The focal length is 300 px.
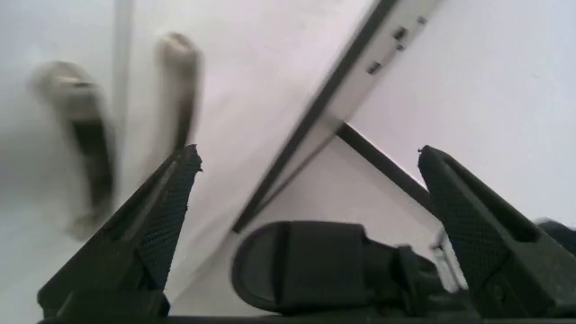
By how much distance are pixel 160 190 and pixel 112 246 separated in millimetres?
25

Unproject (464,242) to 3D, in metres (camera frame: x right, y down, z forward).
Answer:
(0.059, 0.025, 0.094)

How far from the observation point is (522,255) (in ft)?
0.24

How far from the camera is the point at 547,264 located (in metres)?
0.07

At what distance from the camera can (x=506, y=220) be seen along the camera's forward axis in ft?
0.28

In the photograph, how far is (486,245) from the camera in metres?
0.08

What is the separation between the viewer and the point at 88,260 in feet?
0.23

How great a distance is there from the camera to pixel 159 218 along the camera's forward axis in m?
0.09

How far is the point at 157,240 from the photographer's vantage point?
8.8cm

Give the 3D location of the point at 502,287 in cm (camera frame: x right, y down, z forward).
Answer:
(5.8, 3.3, 7.7)

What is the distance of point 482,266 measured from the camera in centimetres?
8.5

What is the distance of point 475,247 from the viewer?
0.09 metres

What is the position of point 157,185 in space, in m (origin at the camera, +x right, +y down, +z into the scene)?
(-0.044, 0.007, 0.098)
